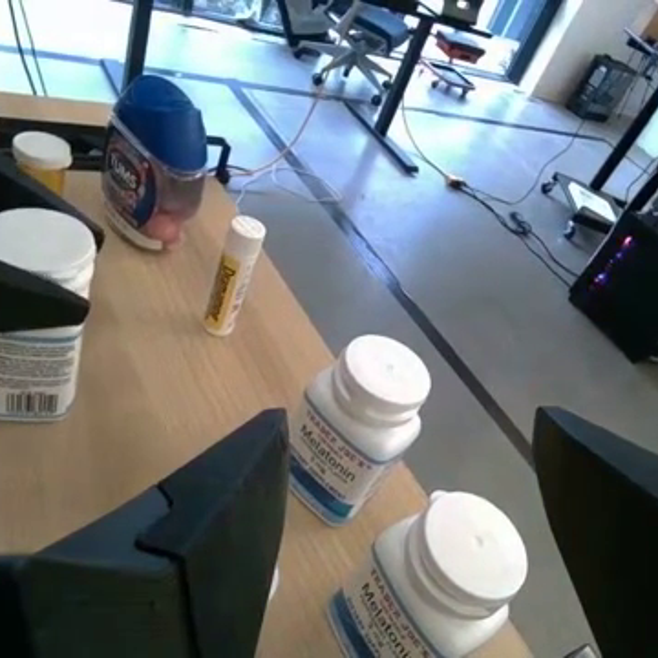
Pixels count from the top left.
Input: For a loop over y counting up from 0 in top-left-origin pixel coordinates, which is reached first, the blue-lidded jar or the white bottle located at (355,423)?
Output: the blue-lidded jar
Input: Splitting the image down the middle, would the left piece hold more or less of the blue-lidded jar than the right piece?
Output: more
Input: Scanning the image like a line of Arabic text, which would you come to first, the white bottle located at (355,423) or the cap located at (42,152)?
Output: the white bottle
Input: In the horizontal range covered by the blue-lidded jar and the cap located at (42,152), is the cap located at (42,152) at the left or right end?
Output: left
Input: If this photo were flipped upside down, would the blue-lidded jar appear below the white bottle located at (355,423)?
Output: yes
